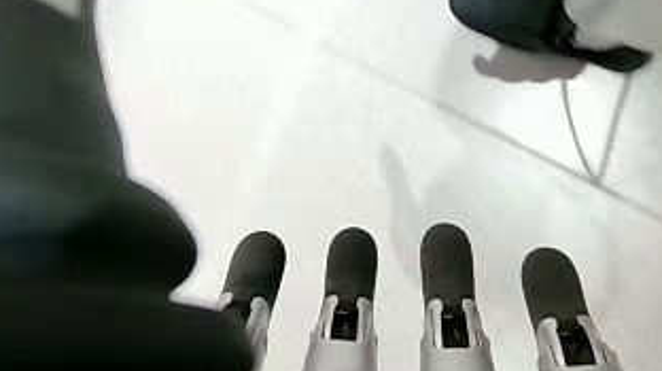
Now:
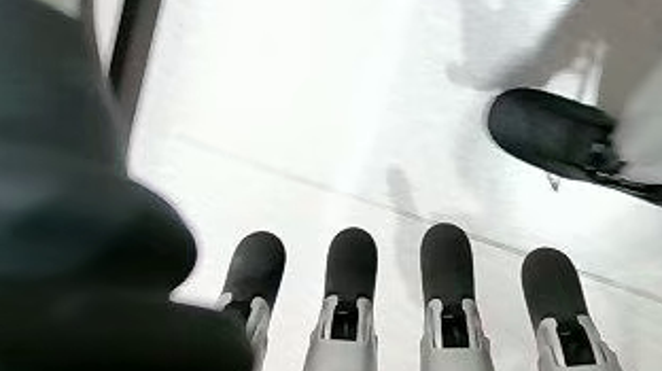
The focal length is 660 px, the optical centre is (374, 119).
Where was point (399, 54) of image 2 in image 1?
out of view
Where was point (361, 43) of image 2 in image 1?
out of view
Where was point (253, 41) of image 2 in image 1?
out of view
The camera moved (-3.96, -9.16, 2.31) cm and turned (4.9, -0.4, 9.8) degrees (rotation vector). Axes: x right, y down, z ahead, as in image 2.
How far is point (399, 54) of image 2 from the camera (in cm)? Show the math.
In image 1: out of view, so can't triangulate
Depth ≈ 66.6 cm
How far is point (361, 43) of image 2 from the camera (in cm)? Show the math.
In image 1: out of view, so can't triangulate
Depth ≈ 67.2 cm
